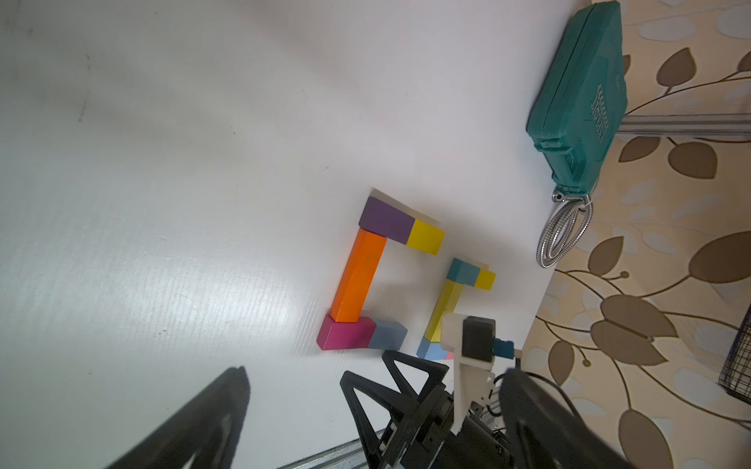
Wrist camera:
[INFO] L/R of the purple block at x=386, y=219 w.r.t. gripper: Right.
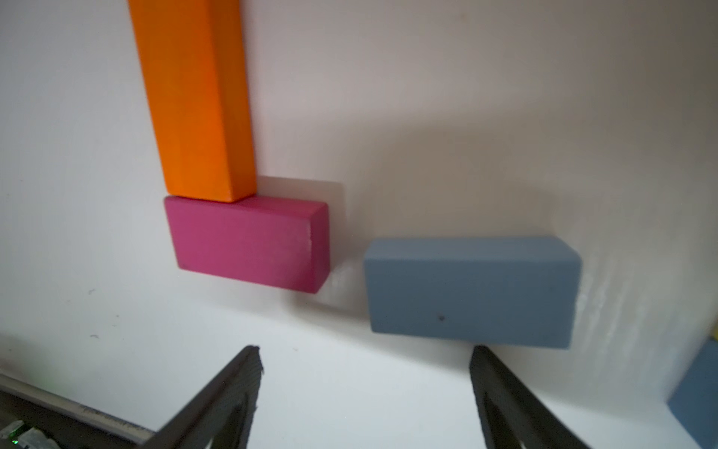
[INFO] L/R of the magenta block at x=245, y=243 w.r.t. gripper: Left.
